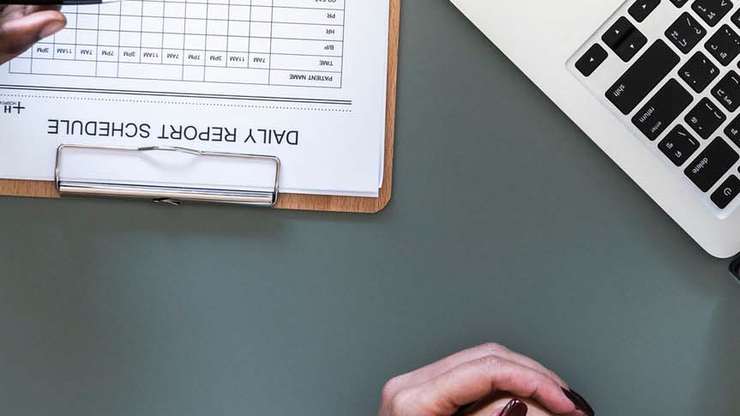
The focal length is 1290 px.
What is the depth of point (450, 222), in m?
0.65
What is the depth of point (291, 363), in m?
0.65
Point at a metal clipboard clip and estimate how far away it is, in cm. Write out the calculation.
Location: (167, 187)
Opposite edges: (55, 172), (278, 183)
Size in the image = √((278 − 55)² + (183 − 172)²) = 223 px
True size ≈ 11.1 cm
Depth = focal length × true size ÷ size in the image = 1290 × 11.1 ÷ 223 = 64.2 cm
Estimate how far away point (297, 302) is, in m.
0.65
